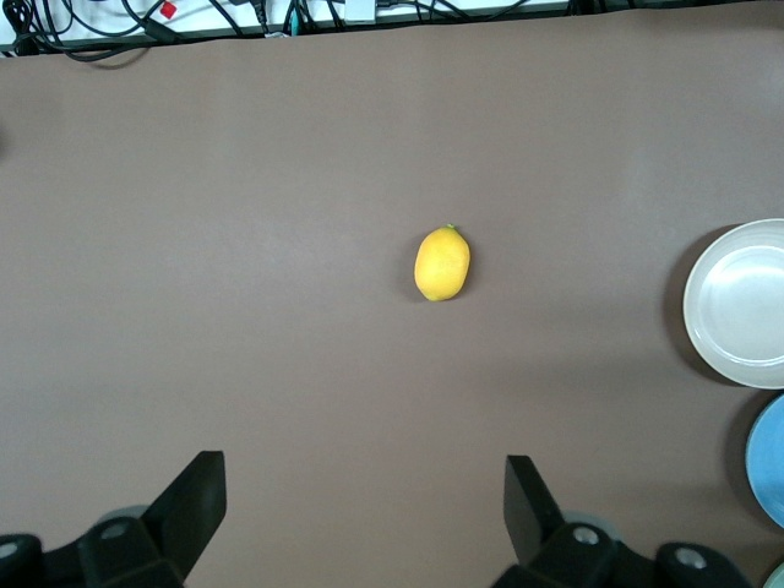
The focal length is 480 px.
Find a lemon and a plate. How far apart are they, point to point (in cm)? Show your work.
Lemon: pixel (445, 256), depth: about 54.2 cm
Plate: pixel (733, 297), depth: about 56.0 cm
Gap across the image: about 34.8 cm
Depth gap = 56.0 - 54.2 = 1.8 cm
Total distance = sqrt(gap across the image^2 + depth gap^2) = sqrt(34.8^2 + 1.8^2) = 34.8 cm
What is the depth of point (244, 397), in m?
0.63
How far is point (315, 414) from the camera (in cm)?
62.0
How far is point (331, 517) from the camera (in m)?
0.62
